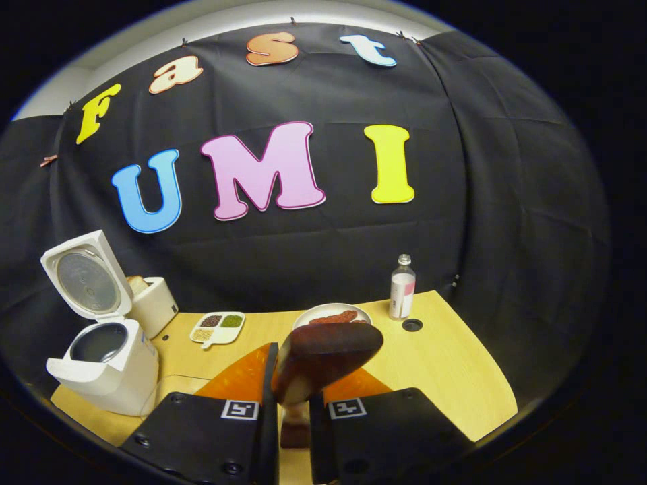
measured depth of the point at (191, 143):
0.552 m
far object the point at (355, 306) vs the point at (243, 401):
the point at (355, 306)
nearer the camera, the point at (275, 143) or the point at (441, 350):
the point at (441, 350)
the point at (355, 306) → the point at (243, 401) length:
0.538 m
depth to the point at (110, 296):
0.307 m
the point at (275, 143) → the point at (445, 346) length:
0.776 m
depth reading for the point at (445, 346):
0.383 m
